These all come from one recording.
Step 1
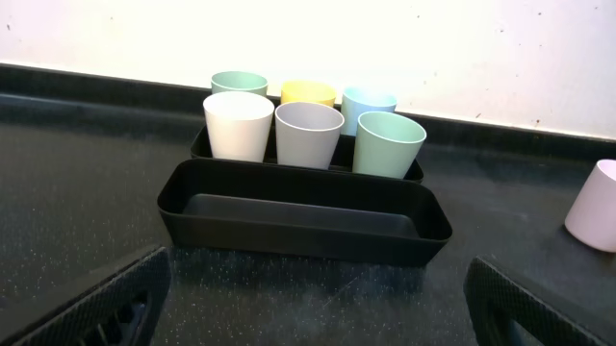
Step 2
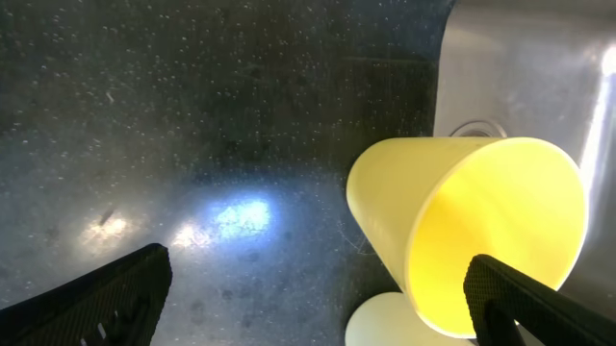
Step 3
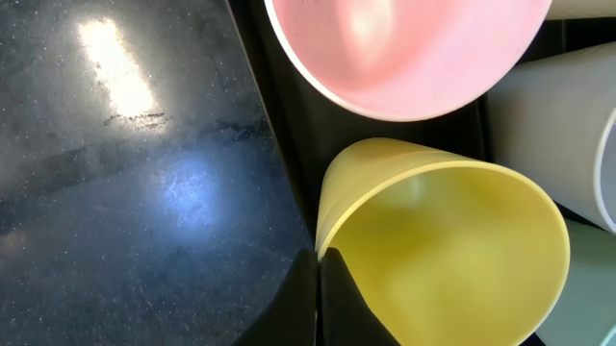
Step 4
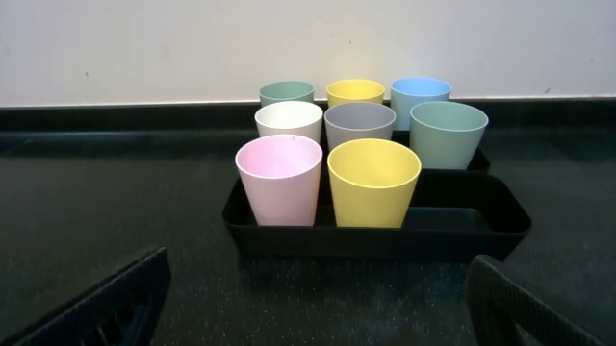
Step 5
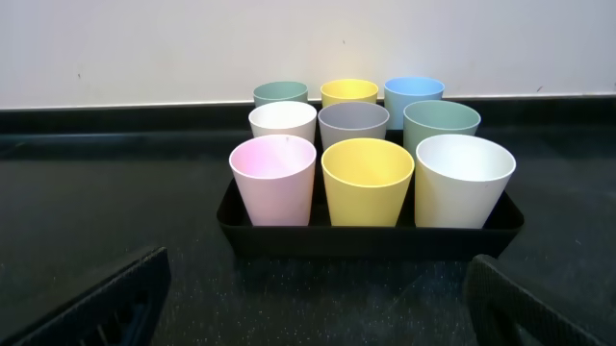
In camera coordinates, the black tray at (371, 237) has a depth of 26 cm.
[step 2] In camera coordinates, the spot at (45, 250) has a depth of 15 cm.
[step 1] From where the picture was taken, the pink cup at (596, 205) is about 35 cm away.
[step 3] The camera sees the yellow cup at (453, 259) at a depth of 13 cm.
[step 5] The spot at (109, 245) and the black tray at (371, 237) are 26 cm apart.
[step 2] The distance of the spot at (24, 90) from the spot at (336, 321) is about 21 cm.
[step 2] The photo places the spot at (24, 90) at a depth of 14 cm.
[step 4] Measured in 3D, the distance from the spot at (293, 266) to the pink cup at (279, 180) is 9 cm.
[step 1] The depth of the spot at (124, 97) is 48 cm.
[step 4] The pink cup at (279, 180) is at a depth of 25 cm.
